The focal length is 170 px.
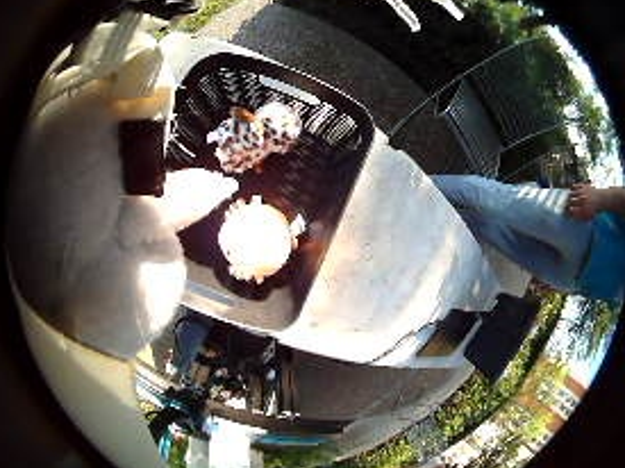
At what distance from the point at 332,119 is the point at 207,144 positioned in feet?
0.814

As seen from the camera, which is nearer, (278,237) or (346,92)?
(278,237)

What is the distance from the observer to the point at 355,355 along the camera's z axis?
481 millimetres

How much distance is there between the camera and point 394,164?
14.61 inches

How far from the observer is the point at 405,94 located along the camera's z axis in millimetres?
807

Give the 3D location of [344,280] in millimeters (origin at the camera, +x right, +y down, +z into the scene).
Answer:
(75, 112, 402)

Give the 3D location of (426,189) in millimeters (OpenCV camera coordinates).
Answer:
(310, -116, 401)

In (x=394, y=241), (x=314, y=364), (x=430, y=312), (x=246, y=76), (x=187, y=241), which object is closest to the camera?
(x=246, y=76)

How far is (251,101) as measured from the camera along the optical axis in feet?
0.835

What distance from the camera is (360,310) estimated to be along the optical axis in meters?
0.433

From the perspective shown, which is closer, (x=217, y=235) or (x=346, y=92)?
(x=217, y=235)

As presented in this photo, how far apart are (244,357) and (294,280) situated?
1.517 ft

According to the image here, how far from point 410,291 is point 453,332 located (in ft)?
1.461

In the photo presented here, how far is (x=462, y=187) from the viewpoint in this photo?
0.531 metres

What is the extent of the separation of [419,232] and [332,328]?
348 millimetres

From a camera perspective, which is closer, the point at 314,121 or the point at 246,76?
the point at 246,76

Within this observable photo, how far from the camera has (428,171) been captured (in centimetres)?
96.2

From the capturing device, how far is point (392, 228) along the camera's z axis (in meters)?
0.399

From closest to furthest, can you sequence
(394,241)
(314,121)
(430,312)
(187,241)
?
1. (314,121)
2. (187,241)
3. (394,241)
4. (430,312)

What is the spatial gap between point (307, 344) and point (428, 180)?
56.2 cm

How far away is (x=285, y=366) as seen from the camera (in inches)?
17.44

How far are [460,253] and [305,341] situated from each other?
579 millimetres

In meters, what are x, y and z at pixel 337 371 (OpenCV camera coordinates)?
(0.189, 1.098, 1.143)
